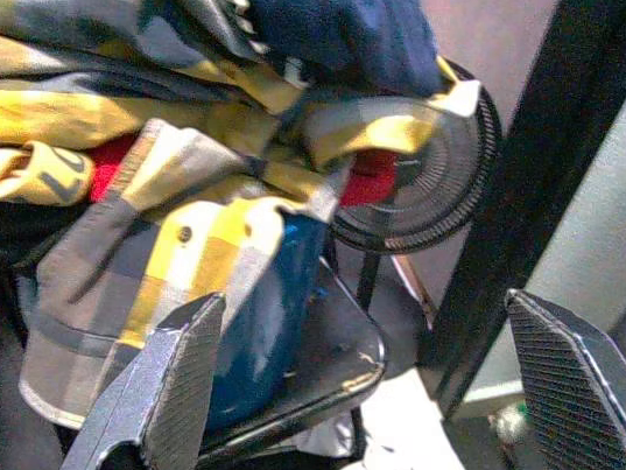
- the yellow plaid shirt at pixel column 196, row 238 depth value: 26.6cm
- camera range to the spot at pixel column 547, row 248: 66.8cm
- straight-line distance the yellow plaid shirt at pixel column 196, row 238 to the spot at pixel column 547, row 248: 56.2cm
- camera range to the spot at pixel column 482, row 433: 91.4cm
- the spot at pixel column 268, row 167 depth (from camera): 30.3cm
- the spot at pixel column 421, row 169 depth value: 81.9cm
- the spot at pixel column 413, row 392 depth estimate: 92.8cm
